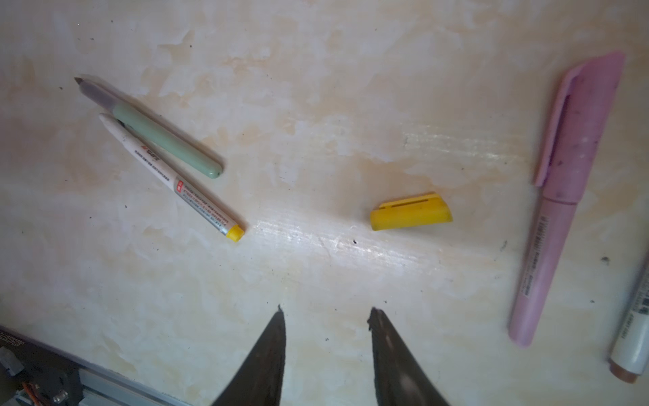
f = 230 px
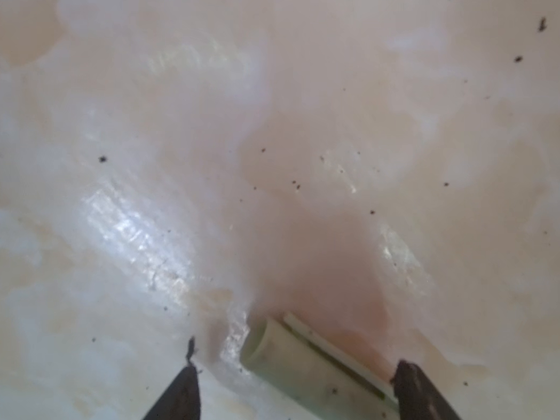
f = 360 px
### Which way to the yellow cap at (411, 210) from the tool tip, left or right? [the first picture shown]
right

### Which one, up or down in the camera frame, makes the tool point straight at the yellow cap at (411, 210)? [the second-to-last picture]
up

